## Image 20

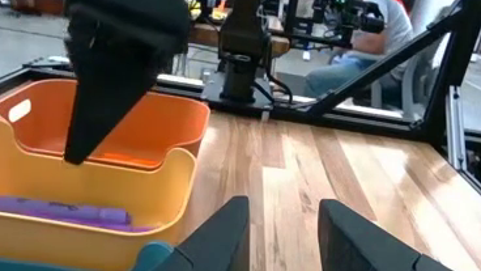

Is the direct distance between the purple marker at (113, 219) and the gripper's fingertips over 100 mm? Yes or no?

Yes

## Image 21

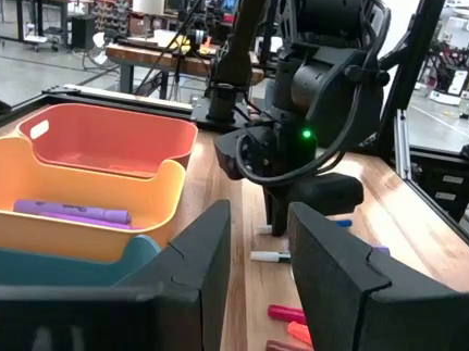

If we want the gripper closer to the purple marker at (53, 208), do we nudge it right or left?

Left

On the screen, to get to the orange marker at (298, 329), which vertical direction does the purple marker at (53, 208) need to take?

Down

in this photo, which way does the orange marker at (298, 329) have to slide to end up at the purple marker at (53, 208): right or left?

Left

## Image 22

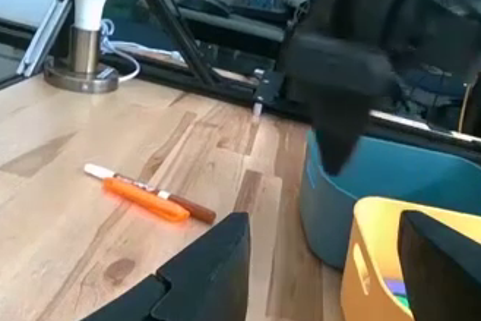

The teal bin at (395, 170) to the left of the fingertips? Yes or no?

No

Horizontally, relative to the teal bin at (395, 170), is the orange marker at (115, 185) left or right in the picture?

Left

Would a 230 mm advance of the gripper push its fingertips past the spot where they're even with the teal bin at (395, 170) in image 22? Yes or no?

No

